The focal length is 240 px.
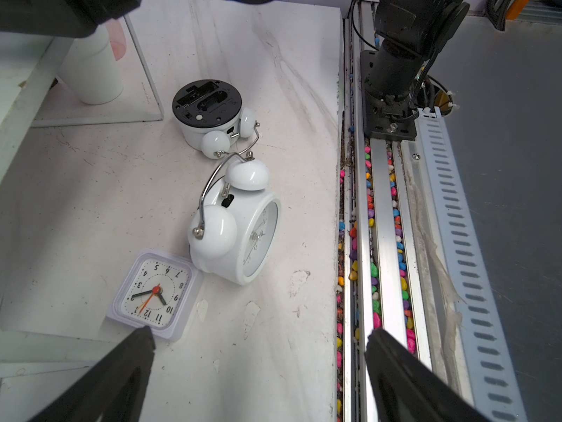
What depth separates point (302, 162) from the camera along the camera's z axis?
0.319 m

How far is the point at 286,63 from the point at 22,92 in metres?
0.393

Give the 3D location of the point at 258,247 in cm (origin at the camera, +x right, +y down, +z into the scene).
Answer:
(-2.3, 3.3, 23.1)

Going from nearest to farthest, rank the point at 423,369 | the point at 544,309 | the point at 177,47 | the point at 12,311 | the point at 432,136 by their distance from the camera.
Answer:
1. the point at 423,369
2. the point at 12,311
3. the point at 544,309
4. the point at 432,136
5. the point at 177,47

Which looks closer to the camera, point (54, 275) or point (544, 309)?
point (54, 275)

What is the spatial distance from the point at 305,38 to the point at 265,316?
484 millimetres

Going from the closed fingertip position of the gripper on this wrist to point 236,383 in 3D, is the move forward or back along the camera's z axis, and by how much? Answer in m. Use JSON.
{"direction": "forward", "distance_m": 0.104}

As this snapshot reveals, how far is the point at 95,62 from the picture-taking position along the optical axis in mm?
298

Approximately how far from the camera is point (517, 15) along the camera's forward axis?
544mm

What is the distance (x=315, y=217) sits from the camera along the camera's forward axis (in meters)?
0.282

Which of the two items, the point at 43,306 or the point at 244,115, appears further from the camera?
the point at 244,115

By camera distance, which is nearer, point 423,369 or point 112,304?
point 423,369

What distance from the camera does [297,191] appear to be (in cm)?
29.7

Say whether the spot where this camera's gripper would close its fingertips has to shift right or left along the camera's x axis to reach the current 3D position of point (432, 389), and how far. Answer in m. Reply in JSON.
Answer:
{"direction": "right", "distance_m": 0.050}

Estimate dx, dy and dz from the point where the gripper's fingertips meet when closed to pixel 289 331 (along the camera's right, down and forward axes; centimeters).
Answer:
(1.5, 5.5, 12.7)

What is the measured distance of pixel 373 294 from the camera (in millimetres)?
249

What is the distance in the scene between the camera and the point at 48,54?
12.8 cm

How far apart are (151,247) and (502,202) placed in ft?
1.375

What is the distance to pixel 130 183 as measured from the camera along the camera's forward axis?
280 millimetres

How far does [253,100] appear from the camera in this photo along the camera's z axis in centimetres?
37.0

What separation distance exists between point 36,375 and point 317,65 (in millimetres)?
521

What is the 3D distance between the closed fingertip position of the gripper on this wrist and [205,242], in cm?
8.0

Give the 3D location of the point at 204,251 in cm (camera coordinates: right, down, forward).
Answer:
(-5.2, 2.6, 15.7)

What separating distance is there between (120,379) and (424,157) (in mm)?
386

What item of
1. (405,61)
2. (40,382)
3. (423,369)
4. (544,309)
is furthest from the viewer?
(405,61)

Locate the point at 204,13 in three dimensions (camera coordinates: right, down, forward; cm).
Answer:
(-16.5, -39.5, 49.0)

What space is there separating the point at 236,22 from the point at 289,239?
0.464m
